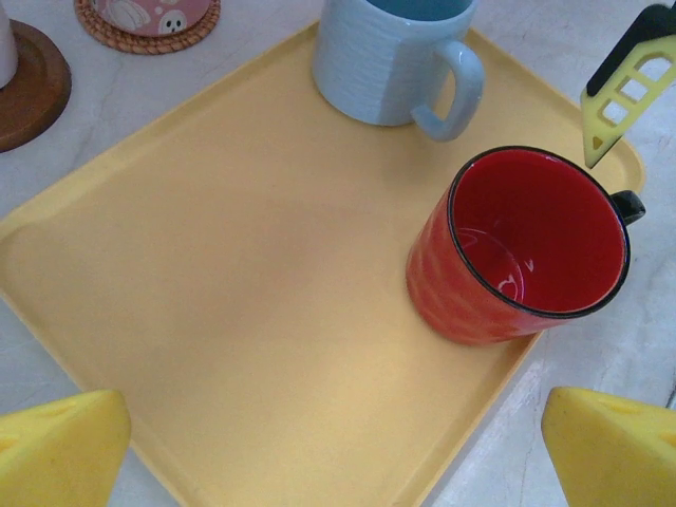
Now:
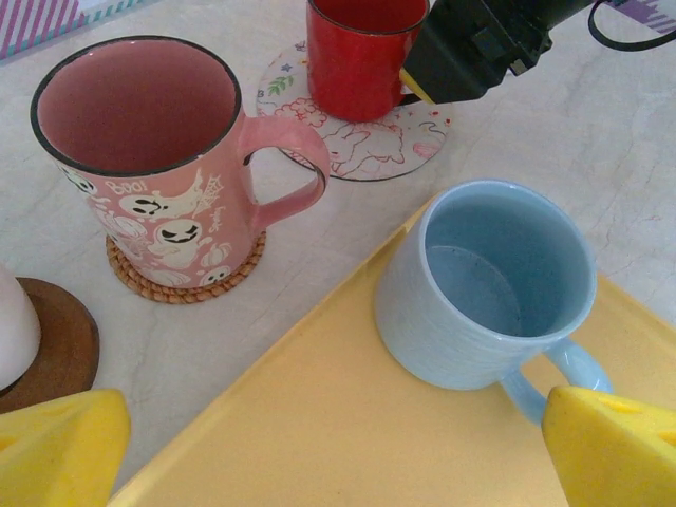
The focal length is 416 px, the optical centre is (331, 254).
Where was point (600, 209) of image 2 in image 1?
[523, 15]
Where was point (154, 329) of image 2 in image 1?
[120, 71]
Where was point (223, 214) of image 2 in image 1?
out of view
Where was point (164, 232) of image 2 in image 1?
out of view
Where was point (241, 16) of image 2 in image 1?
out of view
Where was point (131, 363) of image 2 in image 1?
[100, 93]
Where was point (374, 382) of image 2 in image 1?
[308, 117]
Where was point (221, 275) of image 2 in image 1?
[178, 23]
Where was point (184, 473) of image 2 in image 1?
[144, 165]
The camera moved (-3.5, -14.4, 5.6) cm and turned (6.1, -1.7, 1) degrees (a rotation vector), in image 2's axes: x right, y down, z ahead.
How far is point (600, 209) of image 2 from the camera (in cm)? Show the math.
Match in image 1: (523, 15)
Lens distortion: small
With the camera's turn undone = (523, 15) rotated by (-6.1, 1.7, -1) degrees = (524, 65)
Disparity in y = 65 - 209 = -144 px
Pixels from centre = 65 - 254 = -189 px
Depth = (focal length * move down - pixels from centre * move ahead) / disparity = (416 * (-14.4) - (-189) * 5.6) / (-144) = (-5990.4 - (-1058.4)) / (-144) = -4932 / (-144) = 34.2 cm
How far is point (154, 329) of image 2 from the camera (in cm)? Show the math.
Match in image 1: (120, 71)
Lens distortion: small
With the camera's turn undone = (120, 71) rotated by (-6.1, 1.7, -1) degrees = (140, 127)
Disparity in y = 127 - 329 = -202 px
Pixels from centre = 127 - 254 = -127 px
Depth = (focal length * move down - pixels from centre * move ahead) / disparity = (416 * (-14.4) - (-127) * 5.6) / (-202) = (-5990.4 - (-711.2)) / (-202) = -5279.2 / (-202) = 26.1 cm
